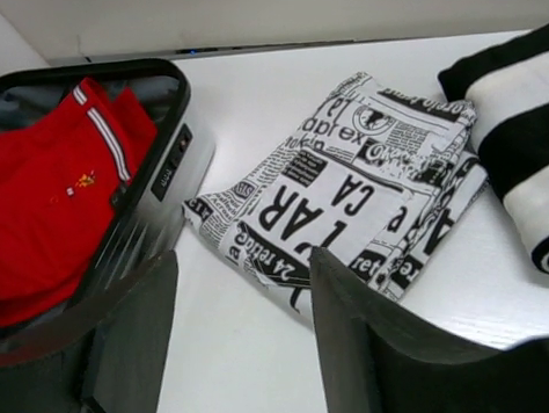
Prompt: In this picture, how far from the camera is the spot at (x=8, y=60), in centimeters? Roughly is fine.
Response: Around 85 cm

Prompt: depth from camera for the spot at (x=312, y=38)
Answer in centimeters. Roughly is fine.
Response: Around 69 cm

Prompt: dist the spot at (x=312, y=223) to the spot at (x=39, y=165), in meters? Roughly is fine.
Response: Around 0.38 m

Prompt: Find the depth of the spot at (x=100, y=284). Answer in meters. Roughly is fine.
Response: Around 0.43 m

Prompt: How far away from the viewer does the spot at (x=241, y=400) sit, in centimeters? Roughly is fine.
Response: Around 42 cm

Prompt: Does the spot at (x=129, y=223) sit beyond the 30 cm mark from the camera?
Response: Yep

